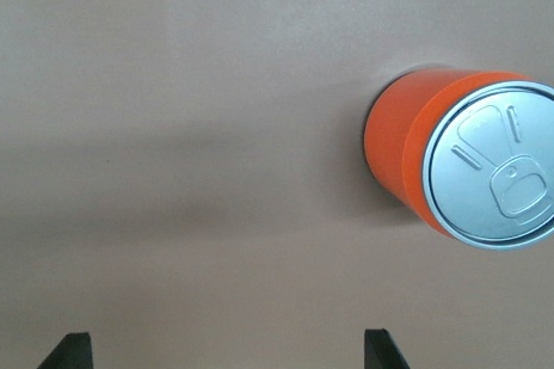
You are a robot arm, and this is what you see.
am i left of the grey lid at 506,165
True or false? true
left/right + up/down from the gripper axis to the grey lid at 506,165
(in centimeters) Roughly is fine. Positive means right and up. [25, 3]
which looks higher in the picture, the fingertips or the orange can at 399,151 the orange can at 399,151
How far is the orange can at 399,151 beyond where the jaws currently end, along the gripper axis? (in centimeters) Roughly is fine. 33
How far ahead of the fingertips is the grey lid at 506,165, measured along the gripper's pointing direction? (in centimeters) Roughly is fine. 28
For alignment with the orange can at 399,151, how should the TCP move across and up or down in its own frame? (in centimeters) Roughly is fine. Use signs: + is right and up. [16, 4]
